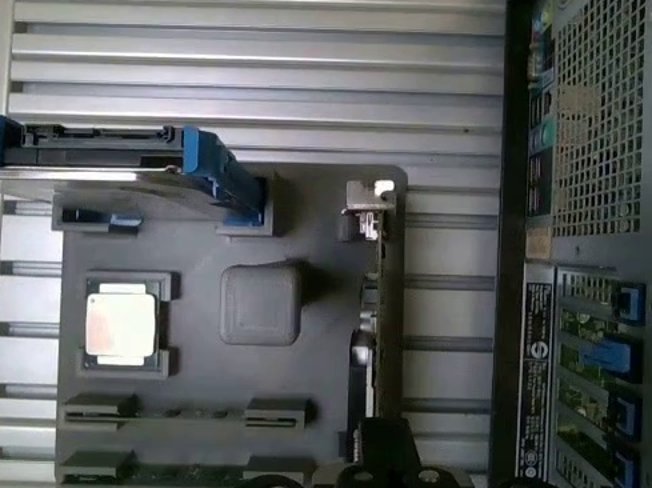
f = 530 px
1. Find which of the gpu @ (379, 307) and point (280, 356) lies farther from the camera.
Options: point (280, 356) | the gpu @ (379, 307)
point (280, 356)
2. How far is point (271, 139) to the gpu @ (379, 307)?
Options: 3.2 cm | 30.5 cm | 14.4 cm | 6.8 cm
14.4 cm
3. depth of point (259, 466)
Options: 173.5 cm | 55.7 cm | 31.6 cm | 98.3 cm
31.6 cm
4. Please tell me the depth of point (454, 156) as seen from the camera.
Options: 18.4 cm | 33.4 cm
33.4 cm
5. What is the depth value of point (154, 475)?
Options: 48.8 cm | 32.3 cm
32.3 cm
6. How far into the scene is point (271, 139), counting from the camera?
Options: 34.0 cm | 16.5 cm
34.0 cm
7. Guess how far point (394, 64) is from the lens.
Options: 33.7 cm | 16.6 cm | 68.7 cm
33.7 cm
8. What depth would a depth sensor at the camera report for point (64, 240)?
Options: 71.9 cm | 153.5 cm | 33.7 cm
33.7 cm
